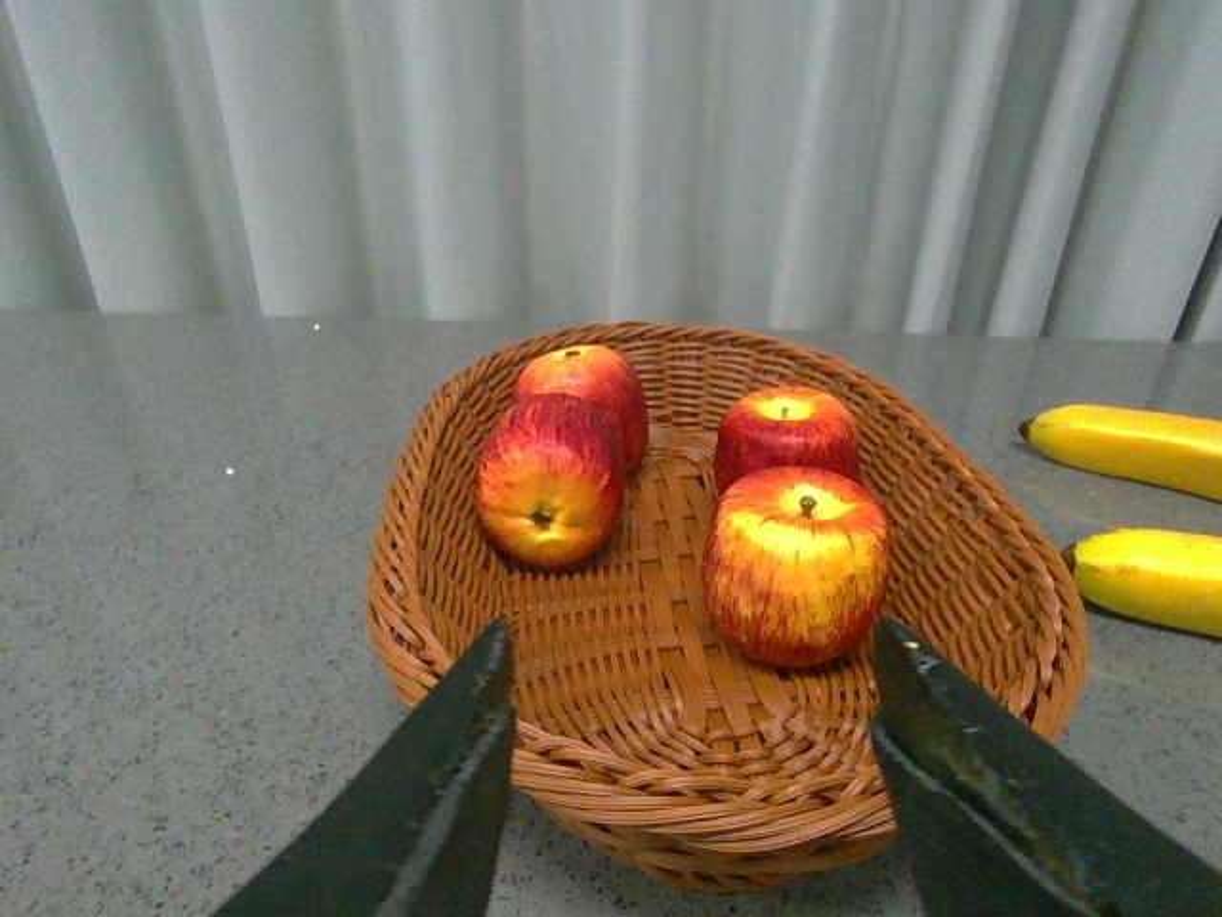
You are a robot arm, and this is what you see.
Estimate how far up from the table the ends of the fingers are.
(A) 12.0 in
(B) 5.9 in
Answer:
B
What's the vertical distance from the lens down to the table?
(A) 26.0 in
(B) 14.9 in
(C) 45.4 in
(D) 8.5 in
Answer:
D
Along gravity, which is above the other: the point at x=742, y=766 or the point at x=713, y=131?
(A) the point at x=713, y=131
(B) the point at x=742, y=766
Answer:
A
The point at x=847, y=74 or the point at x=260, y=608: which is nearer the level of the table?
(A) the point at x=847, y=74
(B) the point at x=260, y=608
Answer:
B
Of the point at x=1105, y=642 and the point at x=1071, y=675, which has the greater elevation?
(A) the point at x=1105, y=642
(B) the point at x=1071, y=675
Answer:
B
